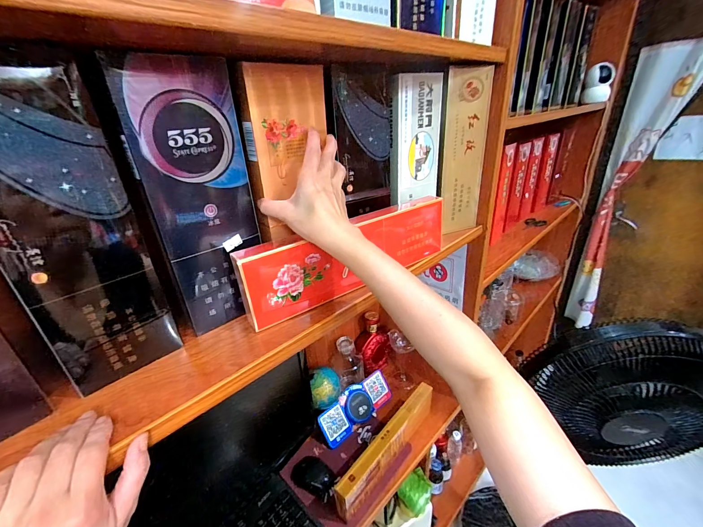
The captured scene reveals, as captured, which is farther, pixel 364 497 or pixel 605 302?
pixel 605 302

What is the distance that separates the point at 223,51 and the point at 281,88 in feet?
0.229

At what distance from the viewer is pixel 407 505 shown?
2.954 feet

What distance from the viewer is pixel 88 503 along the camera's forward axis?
0.213 metres

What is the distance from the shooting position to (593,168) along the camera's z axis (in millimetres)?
1159

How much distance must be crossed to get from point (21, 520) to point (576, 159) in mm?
1443

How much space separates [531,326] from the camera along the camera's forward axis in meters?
1.420

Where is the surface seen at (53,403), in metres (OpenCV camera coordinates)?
(-0.269, 0.126, 0.278)

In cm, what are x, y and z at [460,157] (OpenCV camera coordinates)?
(18.9, -18.5, 53.3)

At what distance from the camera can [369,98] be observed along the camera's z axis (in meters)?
0.430

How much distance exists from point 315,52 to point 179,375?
387 mm

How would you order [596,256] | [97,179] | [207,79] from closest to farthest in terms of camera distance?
1. [97,179]
2. [207,79]
3. [596,256]

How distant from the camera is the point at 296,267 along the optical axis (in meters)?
0.370

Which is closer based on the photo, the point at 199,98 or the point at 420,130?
the point at 199,98

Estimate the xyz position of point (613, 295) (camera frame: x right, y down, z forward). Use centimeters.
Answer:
(128.4, 15.5, 150.6)

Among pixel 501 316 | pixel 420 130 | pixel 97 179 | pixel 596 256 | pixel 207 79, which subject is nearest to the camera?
pixel 97 179

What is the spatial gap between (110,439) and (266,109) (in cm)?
34.3

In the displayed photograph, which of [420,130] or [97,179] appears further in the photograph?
[420,130]

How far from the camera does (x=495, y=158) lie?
1.824ft

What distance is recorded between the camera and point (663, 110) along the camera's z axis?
107.0 centimetres

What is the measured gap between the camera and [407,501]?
0.899 m

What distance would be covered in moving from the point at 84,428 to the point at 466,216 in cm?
60.1

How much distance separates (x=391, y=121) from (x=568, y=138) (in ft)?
2.892
